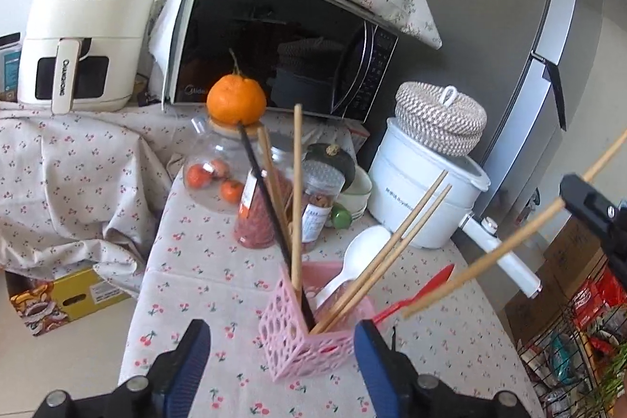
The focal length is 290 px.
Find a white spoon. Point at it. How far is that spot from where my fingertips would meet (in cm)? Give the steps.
Where the fingertips would meet: pixel (280, 328), depth ≈ 13.1 cm
White spoon: pixel (363, 248), depth ≈ 24.6 cm
Ahead = object depth - fingertip depth = 24.6 - 13.1 = 11.5 cm
Right of the fingertips ≈ 7.2 cm
Down from the fingertips ≈ -3.8 cm
Distance = sqrt(ahead^2 + right^2 + down^2) = sqrt(11.5^2 + 7.2^2 + (-3.8)^2) = 14.1 cm
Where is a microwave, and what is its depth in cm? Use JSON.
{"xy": [316, 50], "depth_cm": 44.5}
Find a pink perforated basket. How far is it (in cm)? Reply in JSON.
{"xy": [297, 353], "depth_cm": 21.9}
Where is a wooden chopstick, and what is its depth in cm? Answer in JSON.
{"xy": [393, 242], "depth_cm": 22.6}
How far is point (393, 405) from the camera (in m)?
0.07
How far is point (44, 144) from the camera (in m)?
0.32
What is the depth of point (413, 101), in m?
0.37
